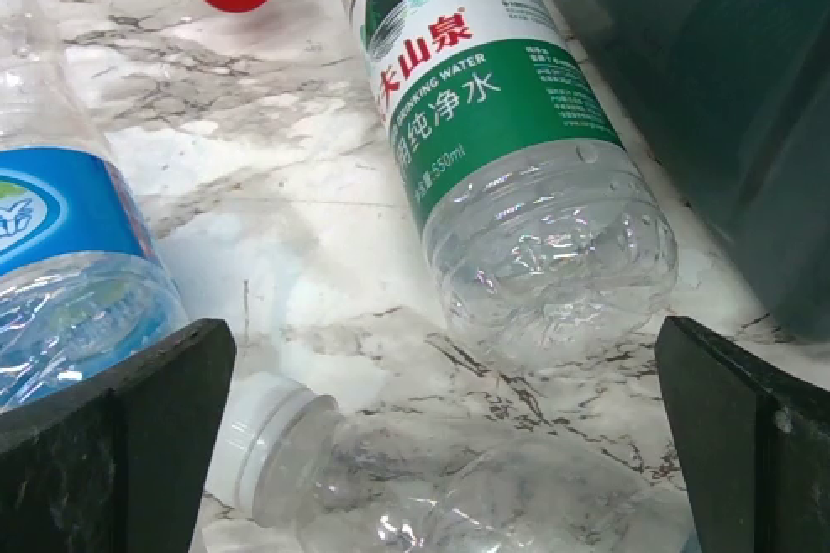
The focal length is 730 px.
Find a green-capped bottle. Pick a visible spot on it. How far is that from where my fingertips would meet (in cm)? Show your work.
Where the fingertips would meet: pixel (438, 332), depth ≈ 14.9 cm
Green-capped bottle: pixel (548, 241), depth ≈ 17.4 cm
Forward = object depth − fingertip depth = 17.4 − 14.9 = 2.5 cm
Right of the fingertips ≈ 2.5 cm
Down from the fingertips ≈ -1.8 cm
Distance = √(forward² + right² + down²) = √(2.5² + 2.5² + (-1.8)²) = 4.0 cm
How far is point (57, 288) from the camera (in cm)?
16.9
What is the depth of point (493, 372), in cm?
21.5
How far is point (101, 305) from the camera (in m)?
0.175
